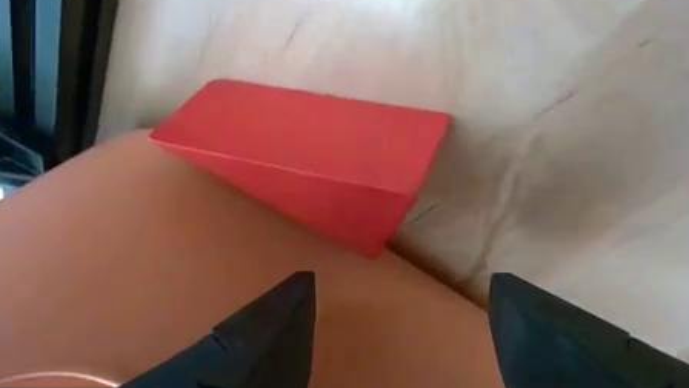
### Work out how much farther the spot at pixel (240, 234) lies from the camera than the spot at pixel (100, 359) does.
2.8 centimeters.

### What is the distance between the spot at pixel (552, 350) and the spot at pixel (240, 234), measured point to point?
6.6 centimeters.

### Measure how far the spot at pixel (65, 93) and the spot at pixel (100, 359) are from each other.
8.7 centimeters.

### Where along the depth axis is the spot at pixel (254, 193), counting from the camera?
11.6 centimeters.

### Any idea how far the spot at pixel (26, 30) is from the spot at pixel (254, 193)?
7.3 centimeters.

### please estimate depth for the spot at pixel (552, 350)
7.6 centimeters.

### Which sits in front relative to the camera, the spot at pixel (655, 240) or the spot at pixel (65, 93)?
The spot at pixel (655, 240).

